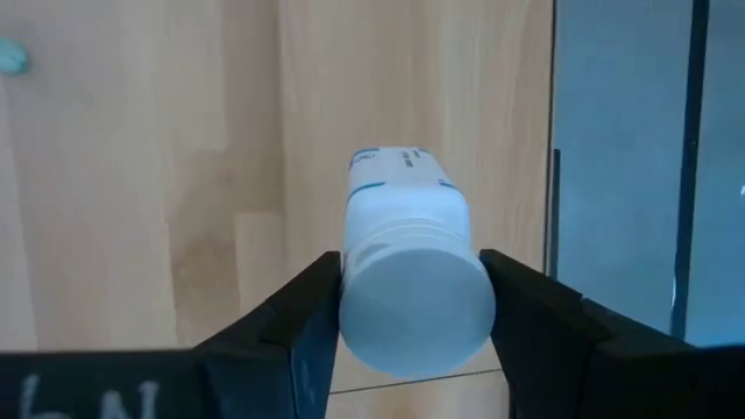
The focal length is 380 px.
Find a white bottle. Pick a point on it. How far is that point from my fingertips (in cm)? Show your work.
Where the fingertips would meet: pixel (409, 272), depth ≈ 10.9 cm
White bottle: pixel (417, 307), depth ≈ 8.9 cm
Forward = object depth − fingertip depth = 8.9 − 10.9 = -2.0 cm
Right of the fingertips ≈ 0.0 cm
Down from the fingertips ≈ 0.5 cm
Total distance = √(forward² + right² + down²) = √((-2.0)² + 0.0² + 0.5²) = 2.1 cm
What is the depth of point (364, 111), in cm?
25.7
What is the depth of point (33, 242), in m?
0.265
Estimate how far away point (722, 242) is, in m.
1.466
